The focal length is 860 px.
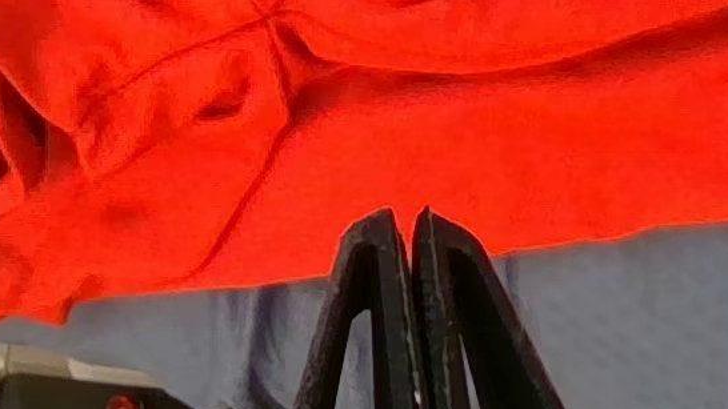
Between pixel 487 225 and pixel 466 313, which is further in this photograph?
pixel 487 225

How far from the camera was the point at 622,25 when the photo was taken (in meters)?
0.220

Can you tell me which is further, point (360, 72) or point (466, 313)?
point (360, 72)

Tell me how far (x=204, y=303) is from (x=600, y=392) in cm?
14.2

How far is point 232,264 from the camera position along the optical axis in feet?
0.933

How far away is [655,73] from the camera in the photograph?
0.229 metres

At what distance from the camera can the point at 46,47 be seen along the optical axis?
24.4 cm

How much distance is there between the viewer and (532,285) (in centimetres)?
26.3

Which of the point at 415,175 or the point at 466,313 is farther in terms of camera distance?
the point at 415,175

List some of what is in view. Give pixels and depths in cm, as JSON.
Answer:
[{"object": "garment", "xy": [330, 40], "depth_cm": 24.2}]

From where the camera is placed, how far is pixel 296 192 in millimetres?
268

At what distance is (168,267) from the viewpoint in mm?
291

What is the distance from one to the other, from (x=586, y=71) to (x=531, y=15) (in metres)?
0.024

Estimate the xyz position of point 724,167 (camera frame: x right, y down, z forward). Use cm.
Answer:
(9.7, -1.0, 23.5)

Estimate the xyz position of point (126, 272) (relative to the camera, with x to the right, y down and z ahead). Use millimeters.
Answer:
(-84, 24, 295)

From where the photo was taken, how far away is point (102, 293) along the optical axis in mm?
306

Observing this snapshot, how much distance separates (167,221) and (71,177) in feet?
0.110

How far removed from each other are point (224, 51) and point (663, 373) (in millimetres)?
162
